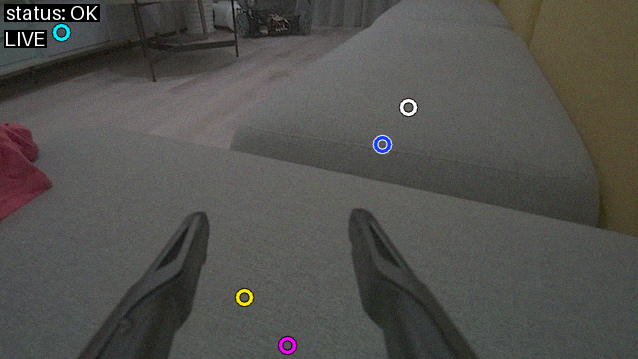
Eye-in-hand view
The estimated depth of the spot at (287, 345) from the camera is 19.3 cm.
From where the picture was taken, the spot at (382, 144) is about 53.4 cm away.
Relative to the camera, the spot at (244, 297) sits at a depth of 22.2 cm.
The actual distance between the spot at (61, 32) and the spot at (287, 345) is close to 250.8 cm.
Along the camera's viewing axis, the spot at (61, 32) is 192.1 cm out.
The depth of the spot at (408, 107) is 59.2 cm.
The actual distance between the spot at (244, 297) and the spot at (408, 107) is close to 46.0 cm.
